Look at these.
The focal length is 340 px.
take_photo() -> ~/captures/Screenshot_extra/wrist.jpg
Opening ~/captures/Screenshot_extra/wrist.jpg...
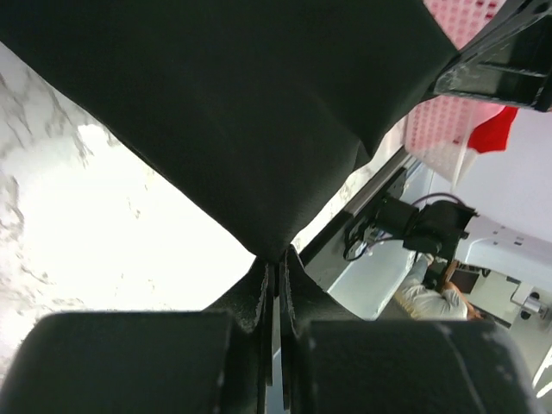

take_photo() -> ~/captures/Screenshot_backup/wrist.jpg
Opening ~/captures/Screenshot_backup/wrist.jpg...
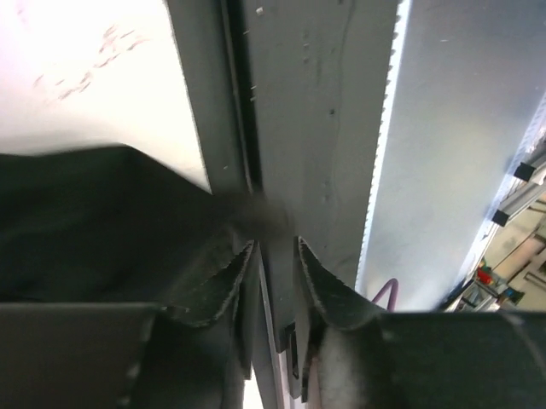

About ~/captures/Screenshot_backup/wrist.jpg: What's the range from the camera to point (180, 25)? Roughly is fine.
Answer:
Along the camera's viewing axis, point (180, 25) is 15 centimeters out.
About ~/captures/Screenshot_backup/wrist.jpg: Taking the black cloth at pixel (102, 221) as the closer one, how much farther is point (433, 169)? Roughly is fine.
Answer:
The difference in camera distance, point (433, 169) minus the black cloth at pixel (102, 221), is 20 centimeters.
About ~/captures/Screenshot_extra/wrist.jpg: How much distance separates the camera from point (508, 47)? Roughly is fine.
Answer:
Relative to the camera, point (508, 47) sits at a depth of 24 centimeters.
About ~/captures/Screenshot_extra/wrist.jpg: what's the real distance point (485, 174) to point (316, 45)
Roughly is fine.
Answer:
A straight line from point (485, 174) to point (316, 45) would be 71 centimeters long.
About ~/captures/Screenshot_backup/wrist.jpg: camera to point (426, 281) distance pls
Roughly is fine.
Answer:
Point (426, 281) appears at a camera distance of 59 centimeters.
